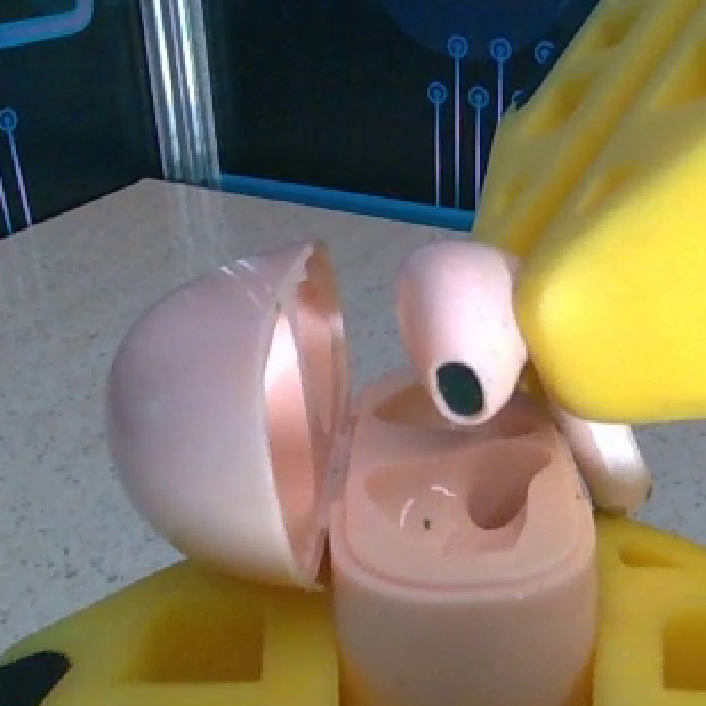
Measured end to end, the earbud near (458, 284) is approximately 16 millimetres.
